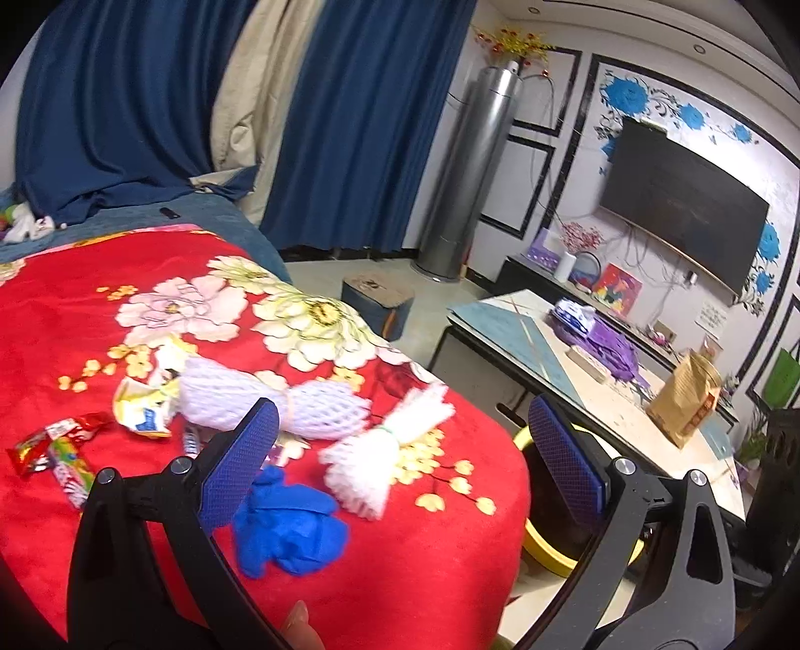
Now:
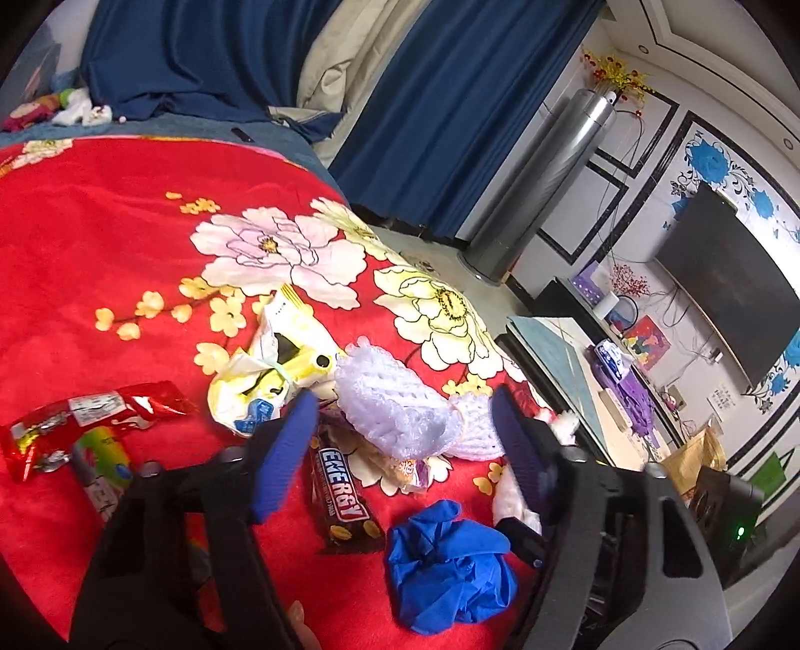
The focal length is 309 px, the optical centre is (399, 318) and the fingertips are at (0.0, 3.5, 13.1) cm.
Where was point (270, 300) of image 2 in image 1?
[163, 347]
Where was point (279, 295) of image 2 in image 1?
[169, 342]
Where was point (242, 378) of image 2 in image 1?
[138, 398]
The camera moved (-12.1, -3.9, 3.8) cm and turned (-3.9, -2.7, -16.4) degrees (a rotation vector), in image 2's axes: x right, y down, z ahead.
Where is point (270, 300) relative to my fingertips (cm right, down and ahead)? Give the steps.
Match in image 1: (163, 347)
Lens distortion: too large to triangulate
Depth by eye ≈ 21.4 cm
Right of the camera ≈ -9.6 cm
Down from the camera ≈ -1.3 cm
From the fingertips = (right, down, depth) - fingertips = (-9.6, -1.3, 21.4) - (0.0, 3.5, 13.1) = (-9.6, -4.8, 8.3) cm
Between the fingers? no
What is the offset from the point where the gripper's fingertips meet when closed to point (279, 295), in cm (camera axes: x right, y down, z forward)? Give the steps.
Match in image 1: (169, 342)
Lens distortion: too large to triangulate
Depth by eye ≈ 20.5 cm
Right of the camera ≈ -8.4 cm
Down from the camera ≈ -1.6 cm
From the fingertips = (right, down, depth) - fingertips = (-8.4, -1.6, 20.5) - (0.0, 3.5, 13.1) = (-8.4, -5.1, 7.4) cm
Between the fingers? no
